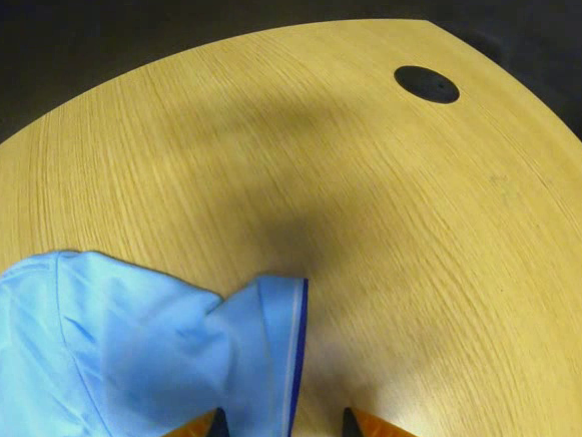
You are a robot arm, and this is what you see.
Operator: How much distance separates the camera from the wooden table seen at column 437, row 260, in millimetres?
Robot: Roughly 153 mm.
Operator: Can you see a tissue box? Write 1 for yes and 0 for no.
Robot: 0
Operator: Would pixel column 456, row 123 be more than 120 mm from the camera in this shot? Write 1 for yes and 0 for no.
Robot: 1
